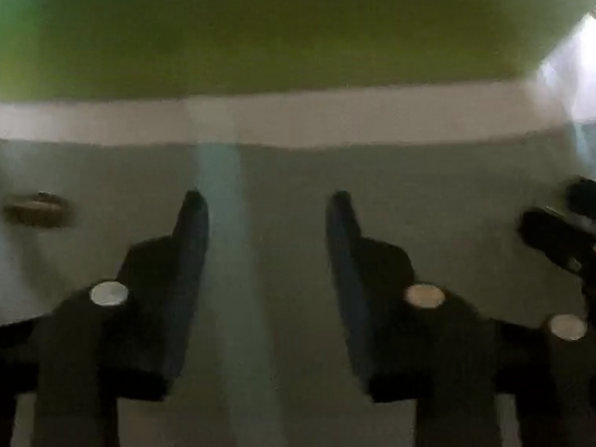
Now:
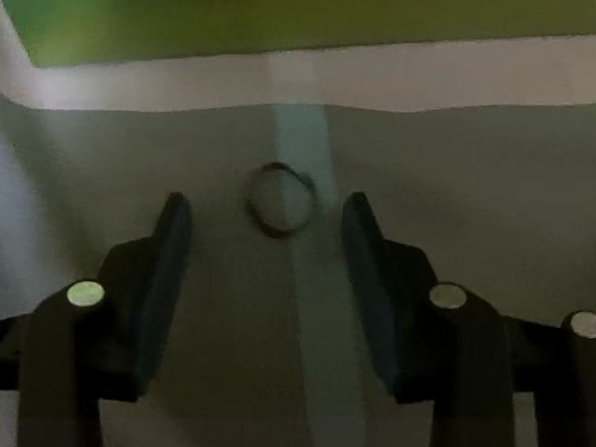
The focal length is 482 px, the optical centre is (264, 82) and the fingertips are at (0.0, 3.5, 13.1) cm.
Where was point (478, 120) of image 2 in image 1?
[372, 156]
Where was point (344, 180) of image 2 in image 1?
[254, 207]
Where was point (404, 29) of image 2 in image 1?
[309, 79]
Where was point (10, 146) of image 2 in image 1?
out of view
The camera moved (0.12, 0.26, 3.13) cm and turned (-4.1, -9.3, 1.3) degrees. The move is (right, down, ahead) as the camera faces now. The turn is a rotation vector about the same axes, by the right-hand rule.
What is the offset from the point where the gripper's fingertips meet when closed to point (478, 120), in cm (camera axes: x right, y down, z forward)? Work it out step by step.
Match in image 1: (372, 156)
Lens distortion: too large to triangulate
Depth by eye ~ 15.1 cm
Right of the camera ~ 7.2 cm
Down from the camera ~ 1.3 cm
Offset = (right, down, depth) - fingertips = (7.2, 1.3, 15.1) - (0.0, 3.5, 13.1) = (7.2, -2.2, 2.0) cm
Between the fingers? no
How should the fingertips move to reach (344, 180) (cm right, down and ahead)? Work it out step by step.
Match in image 1: (254, 207)
Lens distortion: small
Corrected for the turn = (254, 207) rotated by (4.1, 9.3, -1.3) degrees = (335, 171)
Parallax in x = 335 - 344 = -9 px, too small to triangulate
Depth by eye ~ 13.6 cm
Right of the camera = (x - centre x) * depth / focal length = (344 - 264) * 13.6 / 482 = 2.3 cm
Down from the camera = (y - centre y) * depth / focal length = (180 - 82) * 13.6 / 482 = 2.8 cm
Offset = (right, down, depth) - fingertips = (2.3, 2.8, 13.6) - (0.0, 3.5, 13.1) = (2.3, -0.7, 0.5) cm
Between the fingers? maybe
